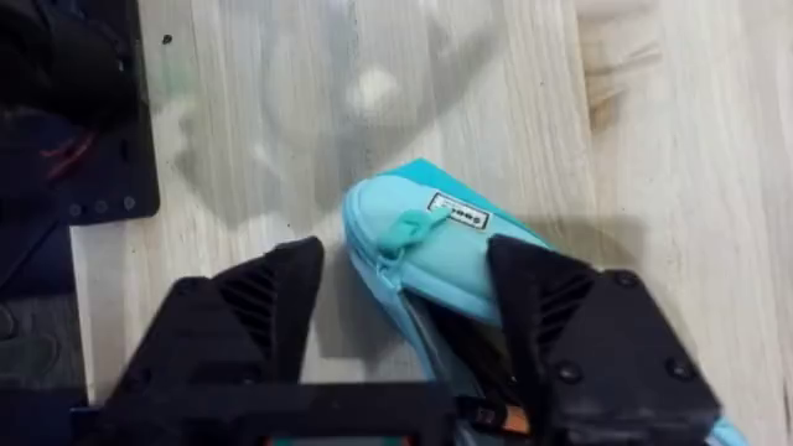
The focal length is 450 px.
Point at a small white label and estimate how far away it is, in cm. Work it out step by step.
Position in the image: (466, 214)
Endpoints: (431, 200), (488, 223)
Size in the image = sqrt((488 - 431)^2 + (223 - 200)^2) = 61 px
Actual size: about 2.9 cm
Distance from the camera = focal length * actual size / size in the image = 450 * 2.9 / 61 = 21.4 cm
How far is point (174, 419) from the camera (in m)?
0.11
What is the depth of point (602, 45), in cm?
27.5
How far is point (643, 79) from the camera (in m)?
0.27
